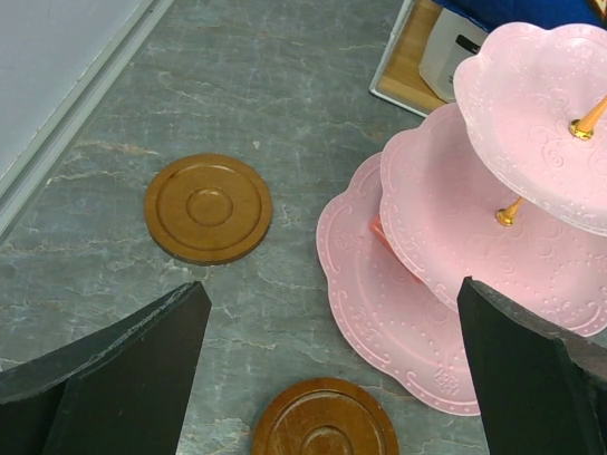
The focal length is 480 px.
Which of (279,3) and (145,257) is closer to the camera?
(145,257)

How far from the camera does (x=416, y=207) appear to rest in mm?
343

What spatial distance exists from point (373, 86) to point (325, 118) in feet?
0.242

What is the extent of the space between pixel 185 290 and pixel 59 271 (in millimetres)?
307

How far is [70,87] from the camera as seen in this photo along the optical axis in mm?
523

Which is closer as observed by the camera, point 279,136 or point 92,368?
point 92,368

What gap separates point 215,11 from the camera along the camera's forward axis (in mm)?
566

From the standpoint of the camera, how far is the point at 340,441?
353 millimetres

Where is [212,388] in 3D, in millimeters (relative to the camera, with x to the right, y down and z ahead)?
(-68, 121, 366)

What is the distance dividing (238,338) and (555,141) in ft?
0.880

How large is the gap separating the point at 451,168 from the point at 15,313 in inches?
13.64

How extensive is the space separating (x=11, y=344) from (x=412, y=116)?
1.411 feet

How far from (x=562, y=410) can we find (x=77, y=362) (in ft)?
0.281

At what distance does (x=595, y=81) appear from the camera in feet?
0.929

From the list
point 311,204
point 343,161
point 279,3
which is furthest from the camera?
point 279,3

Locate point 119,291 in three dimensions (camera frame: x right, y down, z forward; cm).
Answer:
(-14.5, 5.1, 39.2)

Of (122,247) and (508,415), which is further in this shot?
(122,247)

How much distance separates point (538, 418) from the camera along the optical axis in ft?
0.298

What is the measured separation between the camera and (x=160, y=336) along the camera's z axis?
0.109 metres

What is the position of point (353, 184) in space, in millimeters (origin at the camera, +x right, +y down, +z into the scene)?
(48, -41, 454)

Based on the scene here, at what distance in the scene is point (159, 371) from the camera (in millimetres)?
108

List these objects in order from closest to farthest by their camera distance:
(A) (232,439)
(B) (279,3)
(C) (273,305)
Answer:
1. (A) (232,439)
2. (C) (273,305)
3. (B) (279,3)

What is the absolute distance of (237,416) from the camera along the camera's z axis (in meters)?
0.359
